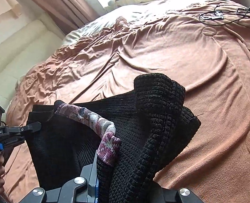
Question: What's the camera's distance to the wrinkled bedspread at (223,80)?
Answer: ~0.203 metres

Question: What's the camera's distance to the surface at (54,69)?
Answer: ~0.698 metres

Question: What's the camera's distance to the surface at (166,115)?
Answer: ~0.077 metres

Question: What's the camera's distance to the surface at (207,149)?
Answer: ~0.169 metres

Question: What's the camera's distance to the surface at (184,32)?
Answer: ~0.340 metres

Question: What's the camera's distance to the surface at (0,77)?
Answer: ~0.891 metres

